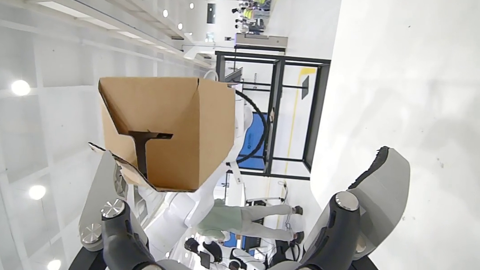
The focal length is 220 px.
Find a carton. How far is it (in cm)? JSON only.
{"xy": [186, 127], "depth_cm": 15.9}
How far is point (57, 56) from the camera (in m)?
3.340
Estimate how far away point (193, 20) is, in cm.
578.9
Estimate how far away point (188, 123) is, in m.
0.158
